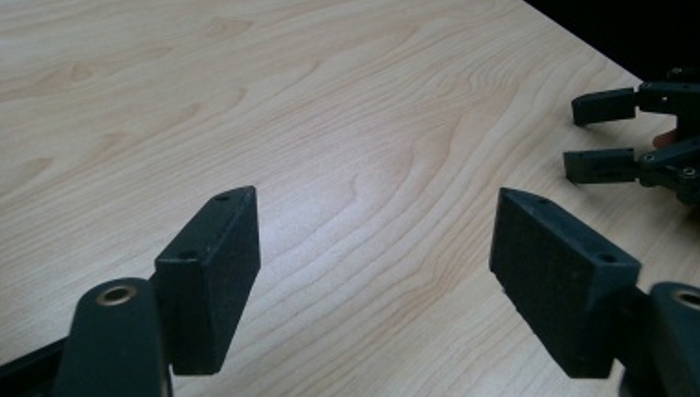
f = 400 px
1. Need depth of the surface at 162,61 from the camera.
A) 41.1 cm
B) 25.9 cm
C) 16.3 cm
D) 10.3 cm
B)
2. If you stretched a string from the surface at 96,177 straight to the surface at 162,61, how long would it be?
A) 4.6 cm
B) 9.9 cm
B)
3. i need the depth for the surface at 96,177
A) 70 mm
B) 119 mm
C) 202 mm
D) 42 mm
C)
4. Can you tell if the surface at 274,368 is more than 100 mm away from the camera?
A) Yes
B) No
A)
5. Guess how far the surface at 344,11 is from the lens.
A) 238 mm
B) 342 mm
B)
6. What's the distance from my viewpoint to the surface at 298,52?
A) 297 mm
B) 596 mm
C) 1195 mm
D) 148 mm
A)
